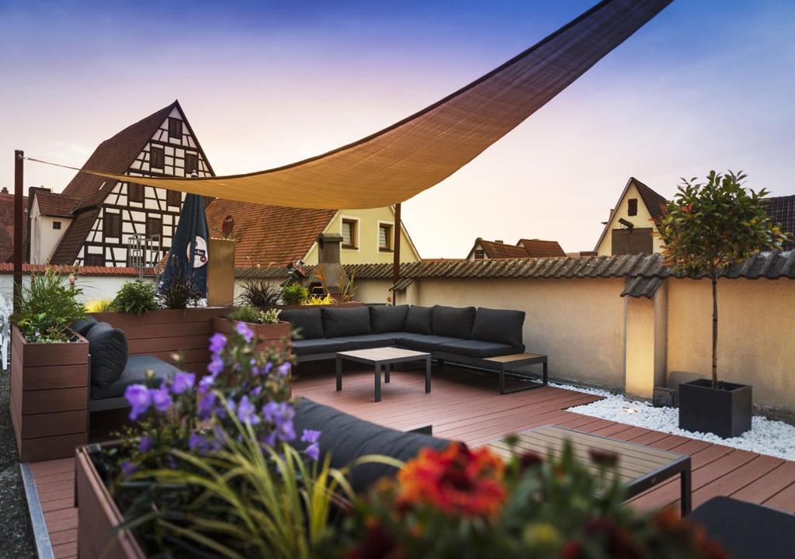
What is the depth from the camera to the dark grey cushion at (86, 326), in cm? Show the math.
Edge pixels: (91, 316), (77, 333)
Actual size across the line of sight: about 18.3 cm
Apparent size = sqrt((91 - 77)^2 + (333 - 316)^2) = 22 px
Focal length: about 510 px
Depth = focal length * actual size / apparent size = 510 * 18.3 / 22 = 424.2 cm
